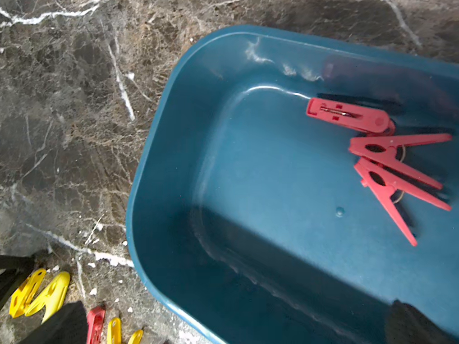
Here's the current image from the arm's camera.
- Which direction in the picture, right or left, would the red clothespin at x=96, y=314 travel if it were pushed directly away from the gripper?
- left
- Suppose the yellow clothespin at x=24, y=293 stays put and the red clothespin at x=96, y=314 gets nudged toward it. Seen from the camera, does the red clothespin at x=96, y=314 slide left or right?
- left
